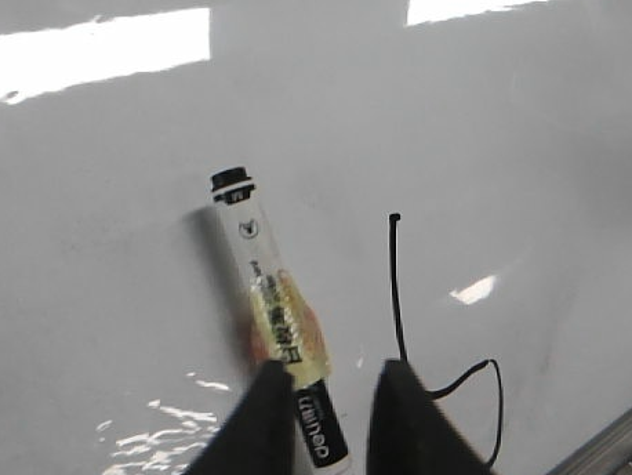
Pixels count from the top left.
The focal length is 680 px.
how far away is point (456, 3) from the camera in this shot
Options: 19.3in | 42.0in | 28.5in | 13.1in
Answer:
13.1in
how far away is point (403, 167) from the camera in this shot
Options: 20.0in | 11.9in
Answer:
11.9in
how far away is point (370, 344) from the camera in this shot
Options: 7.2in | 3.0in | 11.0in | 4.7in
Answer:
11.0in
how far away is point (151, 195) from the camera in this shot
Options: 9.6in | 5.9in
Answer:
9.6in
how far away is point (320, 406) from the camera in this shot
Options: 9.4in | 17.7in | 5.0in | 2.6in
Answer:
9.4in
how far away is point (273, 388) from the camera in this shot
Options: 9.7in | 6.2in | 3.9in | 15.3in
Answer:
3.9in
